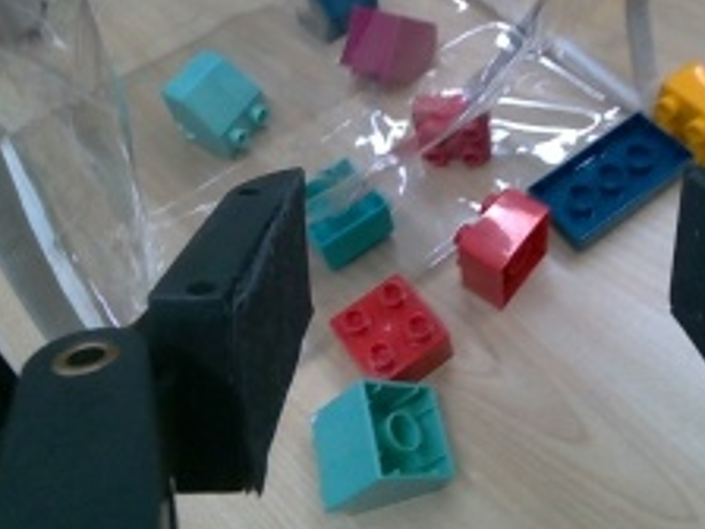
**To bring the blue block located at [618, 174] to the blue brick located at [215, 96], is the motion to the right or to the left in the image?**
left

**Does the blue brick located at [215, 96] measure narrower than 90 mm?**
yes

